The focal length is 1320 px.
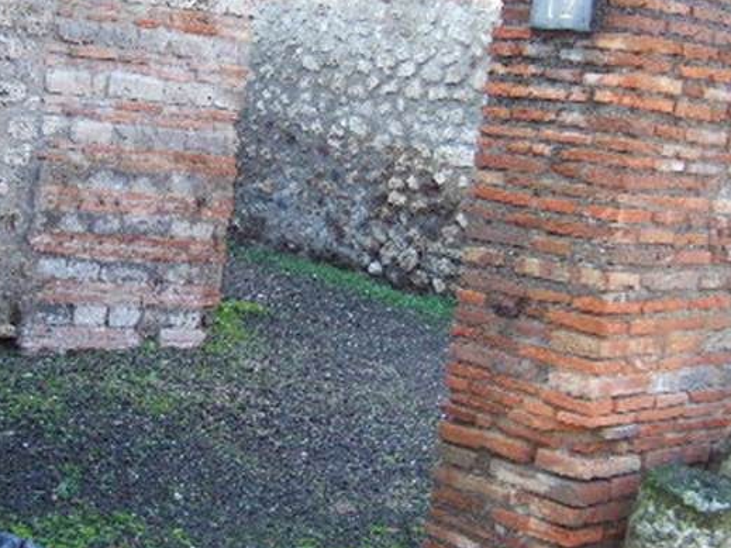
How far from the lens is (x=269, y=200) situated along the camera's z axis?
41.0ft

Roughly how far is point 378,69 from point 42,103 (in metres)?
5.19

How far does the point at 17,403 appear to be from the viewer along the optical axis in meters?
6.33

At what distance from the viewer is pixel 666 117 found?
177 inches

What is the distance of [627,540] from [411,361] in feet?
13.7

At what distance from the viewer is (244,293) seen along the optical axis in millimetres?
9788

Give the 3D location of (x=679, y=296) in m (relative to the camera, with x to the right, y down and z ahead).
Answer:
(1.09, 0.08, 4.74)

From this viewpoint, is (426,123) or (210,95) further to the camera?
(426,123)

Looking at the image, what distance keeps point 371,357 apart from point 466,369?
3.78 meters

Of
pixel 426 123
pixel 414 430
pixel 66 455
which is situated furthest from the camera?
pixel 426 123

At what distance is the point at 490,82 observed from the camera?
4.80 metres

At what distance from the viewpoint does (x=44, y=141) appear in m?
7.02

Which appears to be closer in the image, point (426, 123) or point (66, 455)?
point (66, 455)

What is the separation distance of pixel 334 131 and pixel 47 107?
5.25 m

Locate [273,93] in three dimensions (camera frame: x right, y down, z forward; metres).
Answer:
(-0.88, -1.73, 12.67)

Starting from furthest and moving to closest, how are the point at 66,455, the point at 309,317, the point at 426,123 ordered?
1. the point at 426,123
2. the point at 309,317
3. the point at 66,455

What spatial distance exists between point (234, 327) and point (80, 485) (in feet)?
10.3

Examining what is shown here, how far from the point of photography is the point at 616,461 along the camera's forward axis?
4637 mm

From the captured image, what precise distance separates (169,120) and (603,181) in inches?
140

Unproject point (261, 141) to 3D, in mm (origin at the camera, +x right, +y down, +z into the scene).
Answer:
(-1005, -1277, 12722)

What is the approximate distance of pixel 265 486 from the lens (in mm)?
5736

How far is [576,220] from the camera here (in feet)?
14.8
